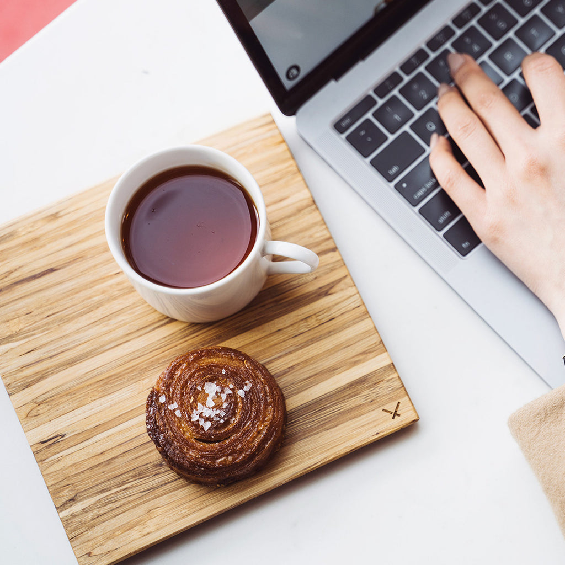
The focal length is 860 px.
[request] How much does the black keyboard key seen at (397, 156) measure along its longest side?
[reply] 2.7 cm
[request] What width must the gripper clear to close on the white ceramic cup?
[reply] 8.9 cm
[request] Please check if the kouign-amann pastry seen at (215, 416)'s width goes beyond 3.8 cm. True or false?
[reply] true
